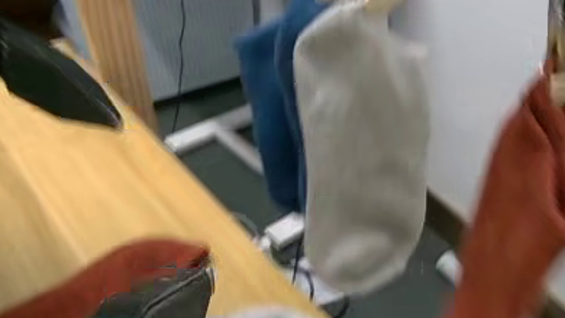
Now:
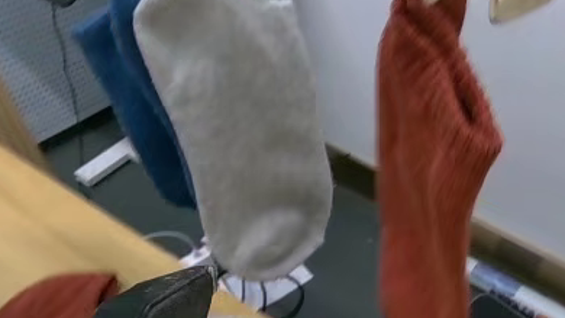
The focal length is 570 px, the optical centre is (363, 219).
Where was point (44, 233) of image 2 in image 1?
[153, 197]
